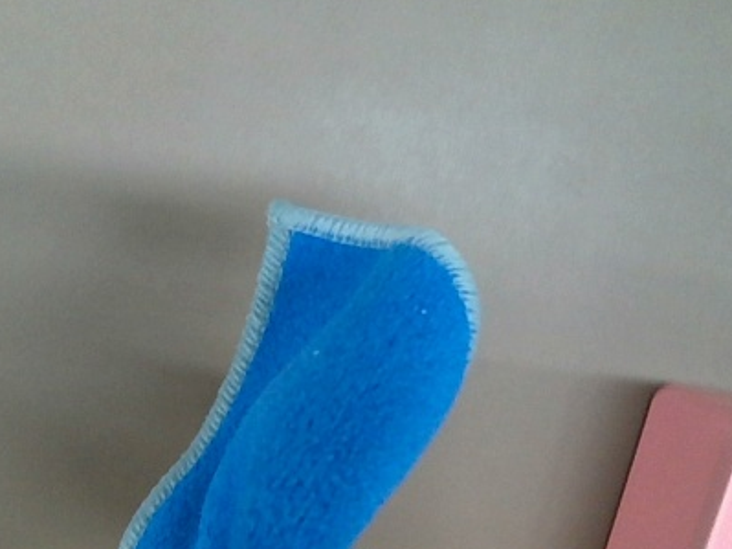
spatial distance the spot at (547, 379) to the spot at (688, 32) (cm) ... 20
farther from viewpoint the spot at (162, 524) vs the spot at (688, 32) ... spot at (688, 32)
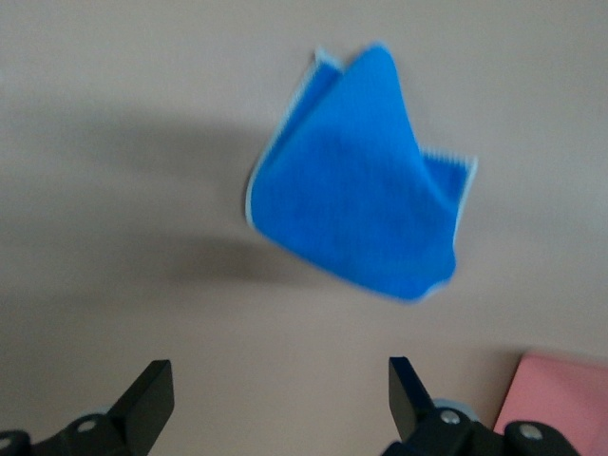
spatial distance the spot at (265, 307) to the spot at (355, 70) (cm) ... 18
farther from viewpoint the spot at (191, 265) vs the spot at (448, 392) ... spot at (448, 392)
